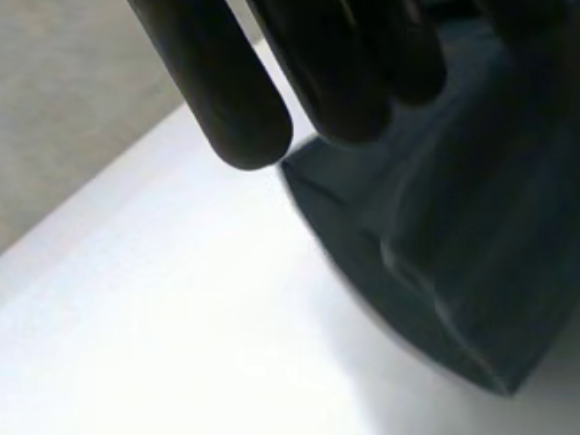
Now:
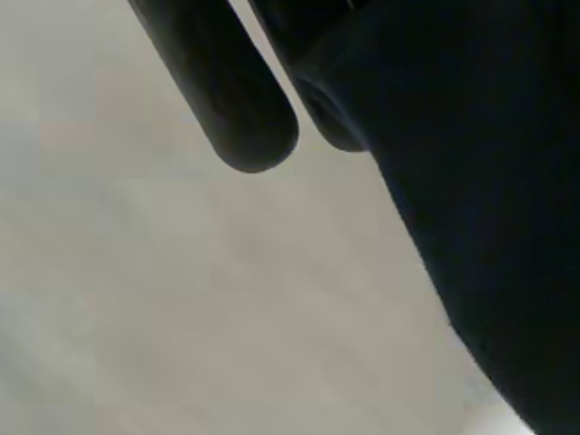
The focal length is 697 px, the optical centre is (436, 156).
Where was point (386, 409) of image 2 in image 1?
[74, 38]
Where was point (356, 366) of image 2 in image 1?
out of view
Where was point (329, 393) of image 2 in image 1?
[17, 15]
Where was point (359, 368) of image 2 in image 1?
out of view
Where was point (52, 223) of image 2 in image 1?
out of view
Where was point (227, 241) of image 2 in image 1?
out of view
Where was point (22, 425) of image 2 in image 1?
out of view
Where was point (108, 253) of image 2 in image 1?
out of view
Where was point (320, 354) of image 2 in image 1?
out of view
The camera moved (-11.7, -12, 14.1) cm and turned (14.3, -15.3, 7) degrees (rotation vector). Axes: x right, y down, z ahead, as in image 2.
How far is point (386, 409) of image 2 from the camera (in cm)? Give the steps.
In image 1: (74, 38)
Lens distortion: small
Corrected for the turn = (74, 38) rotated by (-14.3, 15.3, -7) degrees = (287, 246)
Disparity in y = 246 - 409 = -163 px
Pixels from centre = 246 - 156 = 90 px
Depth = (focal length * move down - pixels from centre * move ahead) / disparity = (697 * (-12) - 90 * 14.1) / (-163) = (-8364 - 1269) / (-163) = -9633 / (-163) = 59.1 cm
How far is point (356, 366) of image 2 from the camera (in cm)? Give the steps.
In image 1: out of view, so can't triangulate
Depth by eye ~ 58.2 cm
